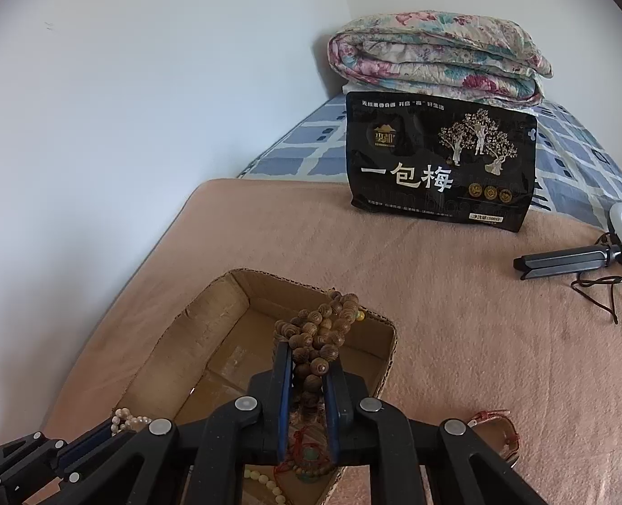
Camera-wise, the point at (326,80) or the point at (216,66), which is closer? the point at (216,66)
Which is farther from the spot the photo was taken from, the point at (269,414) or the point at (206,122)? the point at (206,122)
So how far is the point at (206,122) from the point at (150,327)? approximately 39.6 cm
How far into the scene is the point at (493,260), counting from the camera? approximately 27.0 cm
